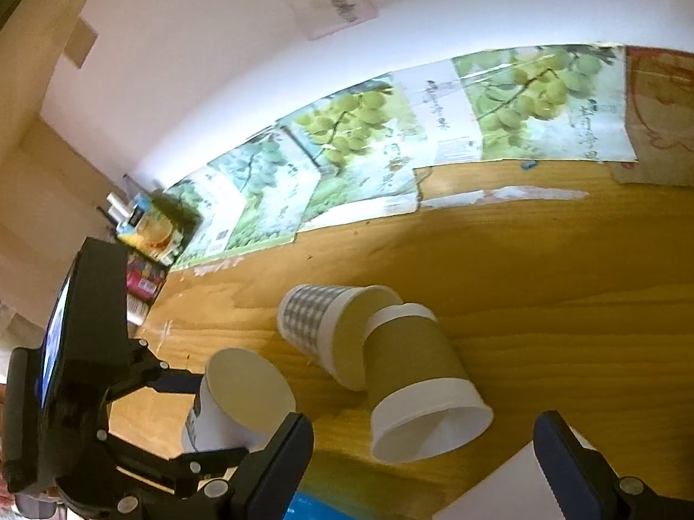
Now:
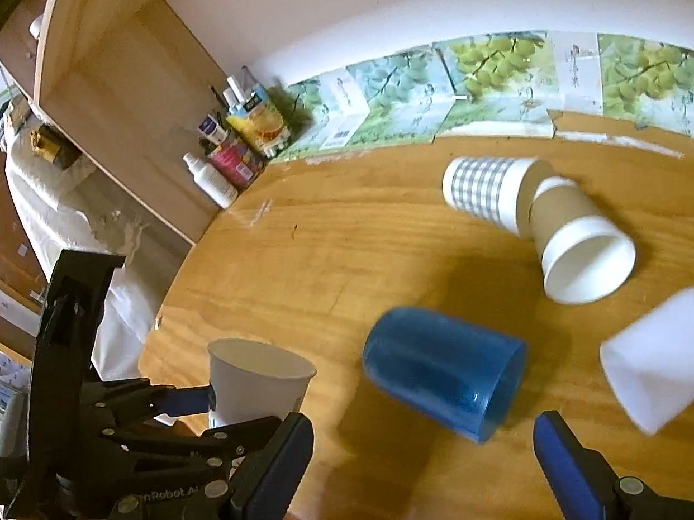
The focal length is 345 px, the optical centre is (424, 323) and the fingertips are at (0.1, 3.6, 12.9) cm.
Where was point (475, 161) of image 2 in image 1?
[305, 292]
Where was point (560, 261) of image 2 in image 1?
[386, 437]
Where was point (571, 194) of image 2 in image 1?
[409, 329]
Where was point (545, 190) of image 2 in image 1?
[374, 329]
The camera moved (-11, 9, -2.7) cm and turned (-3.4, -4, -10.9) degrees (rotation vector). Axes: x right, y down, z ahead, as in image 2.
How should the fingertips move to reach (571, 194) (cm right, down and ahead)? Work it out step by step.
Match in image 1: (409, 329)
Lens distortion: too large to triangulate
Estimated depth: about 22.3 cm
Right of the camera: about 10.7 cm
Down from the camera: about -9.4 cm
From the fingertips = (right, down, depth) - fingertips = (10.7, -9.4, 22.3) - (0.1, 3.6, 12.9) = (10.6, -13.0, 9.4) cm
Would the fingertips close on that exact spot? no
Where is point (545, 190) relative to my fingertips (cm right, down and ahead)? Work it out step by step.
Match in image 1: (374, 329)
Lens distortion: too large to triangulate
Estimated depth: about 23.7 cm
Right of the camera: about 9.2 cm
Down from the camera: about -10.2 cm
From the fingertips = (right, down, depth) - fingertips = (9.2, -10.2, 23.7) - (0.1, 3.6, 12.9) = (9.1, -13.8, 10.8) cm
Would the fingertips close on that exact spot? no
